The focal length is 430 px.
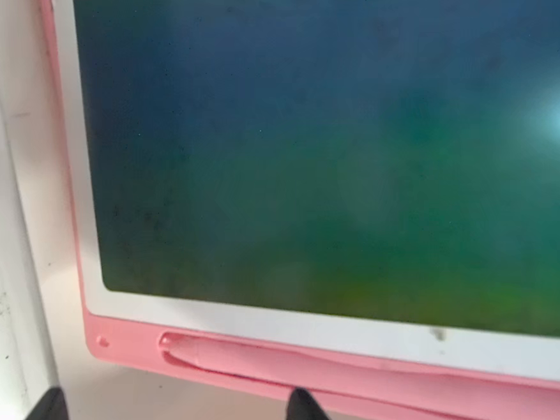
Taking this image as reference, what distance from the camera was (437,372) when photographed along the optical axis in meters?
0.117

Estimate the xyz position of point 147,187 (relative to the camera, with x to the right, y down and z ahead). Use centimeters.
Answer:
(-3.9, -0.6, 12.1)

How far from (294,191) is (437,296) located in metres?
0.039

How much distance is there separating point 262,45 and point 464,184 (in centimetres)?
5.3

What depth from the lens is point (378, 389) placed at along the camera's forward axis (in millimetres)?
123

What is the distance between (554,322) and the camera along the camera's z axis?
0.107m

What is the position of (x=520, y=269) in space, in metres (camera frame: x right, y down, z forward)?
(0.048, 0.011, 0.105)

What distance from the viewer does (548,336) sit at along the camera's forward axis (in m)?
0.108

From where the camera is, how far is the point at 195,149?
0.114 m

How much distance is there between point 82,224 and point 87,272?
16mm

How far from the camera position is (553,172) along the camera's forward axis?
98mm

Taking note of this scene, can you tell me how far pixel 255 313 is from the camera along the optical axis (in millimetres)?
124

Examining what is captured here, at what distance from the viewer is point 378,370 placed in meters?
0.122

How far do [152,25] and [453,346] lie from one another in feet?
0.343

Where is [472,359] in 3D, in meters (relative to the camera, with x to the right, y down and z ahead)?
(0.042, 0.031, 0.114)

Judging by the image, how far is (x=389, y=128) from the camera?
0.102 meters

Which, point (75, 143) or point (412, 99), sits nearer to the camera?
point (412, 99)

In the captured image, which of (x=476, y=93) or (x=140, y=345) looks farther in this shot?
(x=140, y=345)

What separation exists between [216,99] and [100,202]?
50 millimetres

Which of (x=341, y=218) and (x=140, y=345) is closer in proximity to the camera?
(x=341, y=218)

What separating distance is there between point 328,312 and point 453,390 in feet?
0.106
